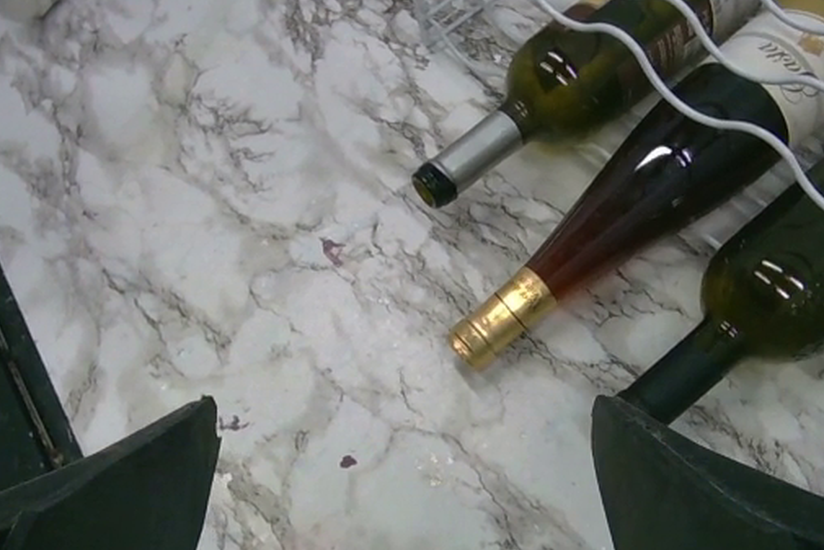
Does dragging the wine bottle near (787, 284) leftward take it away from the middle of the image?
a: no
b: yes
a
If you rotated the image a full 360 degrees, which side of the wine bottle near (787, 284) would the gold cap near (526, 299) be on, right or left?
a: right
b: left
b
